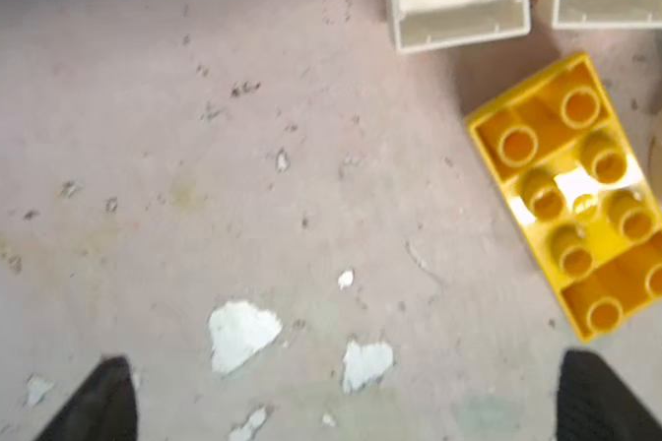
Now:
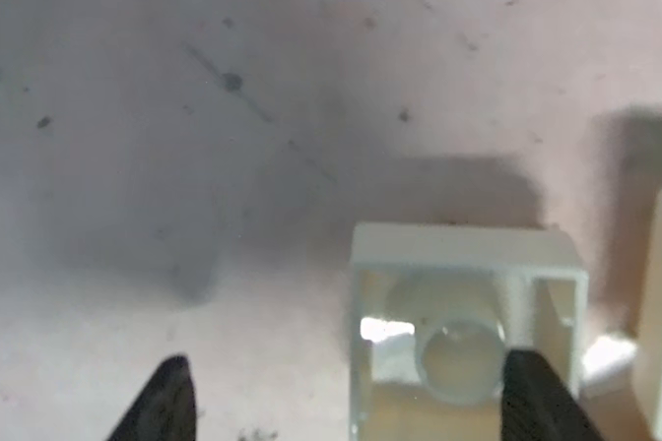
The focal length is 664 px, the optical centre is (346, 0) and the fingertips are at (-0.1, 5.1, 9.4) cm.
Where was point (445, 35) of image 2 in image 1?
out of view
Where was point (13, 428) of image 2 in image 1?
[60, 96]
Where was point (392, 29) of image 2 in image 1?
out of view
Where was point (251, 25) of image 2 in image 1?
out of view
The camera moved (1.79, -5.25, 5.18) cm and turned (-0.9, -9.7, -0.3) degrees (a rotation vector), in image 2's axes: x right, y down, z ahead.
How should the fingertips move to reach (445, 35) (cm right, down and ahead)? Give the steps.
In image 1: out of view, so can't triangulate
Depth: about 9.6 cm
Right of the camera = (x - centre x) * depth / focal length = (445 - 346) * 9.6 / 664 = 1.4 cm
Down from the camera = (y - centre y) * depth / focal length = (35 - 0) * 9.6 / 664 = 0.5 cm
From the fingertips = (right, down, depth) - fingertips = (1.4, 0.5, 9.6) - (-0.1, 5.1, 9.4) = (1.5, -4.6, 0.2) cm
If I closed now, would that point be between the fingertips? no
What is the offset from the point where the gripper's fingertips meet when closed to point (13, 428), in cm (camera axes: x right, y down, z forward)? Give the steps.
In image 1: (60, 96)
Lens distortion: small
Corrected for the turn = (60, 96) rotated by (0.9, 9.7, 0.3) degrees = (185, 79)
Disparity in y = 79 - 428 = -349 px
Pixels from centre = 79 - 0 = 79 px
Depth = (focal length * move down - pixels from centre * move ahead) / disparity = (664 * (-5.25) - 79 * 5.18) / (-349) = (-3486 - 409.22) / (-349) = -3895.22 / (-349) = 11.2 cm
Right of the camera: about -5.6 cm
Down from the camera: about 6.7 cm
From the fingertips = (right, down, depth) - fingertips = (-5.6, 6.7, 11.2) - (-0.1, 5.1, 9.4) = (-5.5, 1.6, 1.8) cm
If I closed now, would that point be between the fingertips? no
